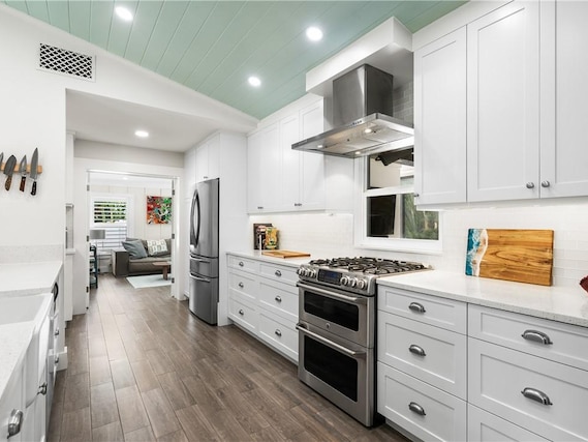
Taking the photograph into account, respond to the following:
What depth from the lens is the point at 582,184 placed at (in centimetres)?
143

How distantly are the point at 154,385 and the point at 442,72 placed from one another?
3.08 m

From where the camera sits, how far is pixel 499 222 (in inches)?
79.9

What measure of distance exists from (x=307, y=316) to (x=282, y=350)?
0.72 metres

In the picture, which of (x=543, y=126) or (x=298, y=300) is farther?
(x=298, y=300)

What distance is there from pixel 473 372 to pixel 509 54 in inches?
64.5

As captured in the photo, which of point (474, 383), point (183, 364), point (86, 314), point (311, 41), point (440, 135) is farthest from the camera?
point (86, 314)

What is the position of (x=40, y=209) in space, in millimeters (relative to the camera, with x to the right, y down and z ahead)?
(-2116, -94, 2806)

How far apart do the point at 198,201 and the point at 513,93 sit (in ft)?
12.2

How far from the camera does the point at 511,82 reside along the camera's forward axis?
1.67m

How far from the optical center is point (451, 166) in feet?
6.37

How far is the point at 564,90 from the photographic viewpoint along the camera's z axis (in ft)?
4.85

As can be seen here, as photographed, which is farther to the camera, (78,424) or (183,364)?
(183,364)

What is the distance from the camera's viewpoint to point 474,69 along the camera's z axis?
182 cm

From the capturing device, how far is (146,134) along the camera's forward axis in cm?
436

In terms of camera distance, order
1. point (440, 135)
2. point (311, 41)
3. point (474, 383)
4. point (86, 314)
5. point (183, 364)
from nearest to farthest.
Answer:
1. point (474, 383)
2. point (440, 135)
3. point (311, 41)
4. point (183, 364)
5. point (86, 314)

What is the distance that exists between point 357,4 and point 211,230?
2947mm

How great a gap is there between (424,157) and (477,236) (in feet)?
2.07

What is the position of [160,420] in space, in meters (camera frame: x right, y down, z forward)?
(-0.87, 1.31, 2.17)

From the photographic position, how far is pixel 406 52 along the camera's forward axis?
2160 millimetres

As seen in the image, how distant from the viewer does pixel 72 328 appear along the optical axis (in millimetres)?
4024

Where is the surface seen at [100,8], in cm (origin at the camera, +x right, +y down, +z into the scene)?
(-148, -163, 255)

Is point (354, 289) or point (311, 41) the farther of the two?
point (311, 41)
